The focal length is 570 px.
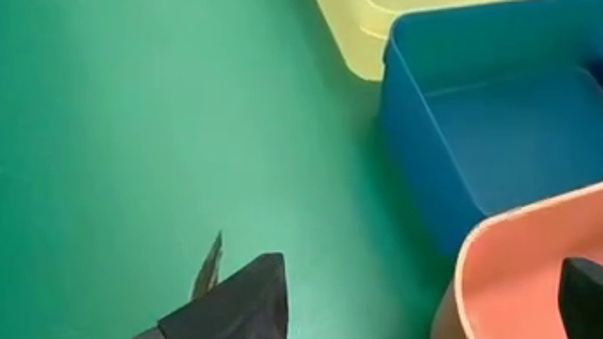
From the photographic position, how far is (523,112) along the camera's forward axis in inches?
13.89

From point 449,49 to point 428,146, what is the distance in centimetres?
8.5

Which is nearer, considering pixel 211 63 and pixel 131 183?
pixel 131 183

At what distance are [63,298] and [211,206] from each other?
78 millimetres

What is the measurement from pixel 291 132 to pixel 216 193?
5.6 centimetres

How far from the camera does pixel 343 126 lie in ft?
1.088

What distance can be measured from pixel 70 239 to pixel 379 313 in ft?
0.499

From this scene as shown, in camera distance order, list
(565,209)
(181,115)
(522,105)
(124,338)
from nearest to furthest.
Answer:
(565,209) → (124,338) → (181,115) → (522,105)

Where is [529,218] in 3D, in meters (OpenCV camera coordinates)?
(0.096, 0.021, 0.226)

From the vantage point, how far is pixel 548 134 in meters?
0.345

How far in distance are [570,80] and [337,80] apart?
16.6cm

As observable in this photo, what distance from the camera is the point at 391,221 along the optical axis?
0.302m

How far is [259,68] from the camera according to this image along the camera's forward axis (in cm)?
34.6

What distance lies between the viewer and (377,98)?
13.56 inches

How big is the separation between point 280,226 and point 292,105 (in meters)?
0.079

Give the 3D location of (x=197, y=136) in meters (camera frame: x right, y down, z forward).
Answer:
(-0.056, -0.018, 0.318)

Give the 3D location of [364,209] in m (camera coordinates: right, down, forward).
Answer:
(0.035, 0.022, 0.304)

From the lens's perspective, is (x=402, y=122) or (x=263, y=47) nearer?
(x=402, y=122)

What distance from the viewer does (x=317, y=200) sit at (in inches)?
11.97

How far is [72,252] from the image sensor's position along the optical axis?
0.278 metres

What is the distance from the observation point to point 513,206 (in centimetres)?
31.5

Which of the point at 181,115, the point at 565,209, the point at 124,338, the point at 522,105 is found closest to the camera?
the point at 565,209

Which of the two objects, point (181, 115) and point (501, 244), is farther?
point (181, 115)
